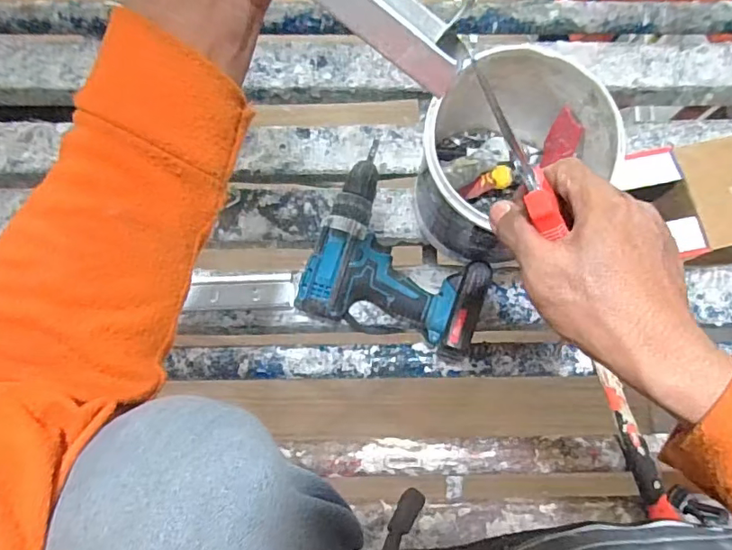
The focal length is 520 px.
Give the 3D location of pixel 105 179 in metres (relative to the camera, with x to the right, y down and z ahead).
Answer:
(-0.120, -0.044, 0.245)

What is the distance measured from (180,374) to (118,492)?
45.2cm

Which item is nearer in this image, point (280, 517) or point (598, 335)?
point (280, 517)

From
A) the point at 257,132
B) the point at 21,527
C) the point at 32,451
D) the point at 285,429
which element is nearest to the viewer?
the point at 21,527

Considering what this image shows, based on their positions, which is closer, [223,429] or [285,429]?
[223,429]

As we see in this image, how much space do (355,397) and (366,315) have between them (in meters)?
1.762

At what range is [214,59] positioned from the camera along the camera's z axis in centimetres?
25.7

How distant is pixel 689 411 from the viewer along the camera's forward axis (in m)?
0.241

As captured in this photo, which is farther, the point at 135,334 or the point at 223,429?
the point at 135,334

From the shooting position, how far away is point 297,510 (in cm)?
21.9

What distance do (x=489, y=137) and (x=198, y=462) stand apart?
0.558 meters

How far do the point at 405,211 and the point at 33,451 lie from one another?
19.88 inches

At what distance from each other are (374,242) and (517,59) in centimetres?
24.8

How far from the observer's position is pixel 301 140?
0.683 meters

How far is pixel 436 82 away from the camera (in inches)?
9.58

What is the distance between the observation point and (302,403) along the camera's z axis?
2.315 m

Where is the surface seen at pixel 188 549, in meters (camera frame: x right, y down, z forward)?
(-0.062, 0.097, 0.186)

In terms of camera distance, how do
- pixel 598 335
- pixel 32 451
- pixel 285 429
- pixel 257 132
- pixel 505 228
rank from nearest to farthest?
1. pixel 32 451
2. pixel 598 335
3. pixel 505 228
4. pixel 257 132
5. pixel 285 429

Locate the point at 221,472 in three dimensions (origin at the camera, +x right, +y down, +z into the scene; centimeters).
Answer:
(-5.6, 7.6, 20.4)

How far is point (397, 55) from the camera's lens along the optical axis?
0.242 meters

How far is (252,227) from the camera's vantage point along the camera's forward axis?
661 mm

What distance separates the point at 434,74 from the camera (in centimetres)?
24.2

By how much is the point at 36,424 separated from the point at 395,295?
408 millimetres
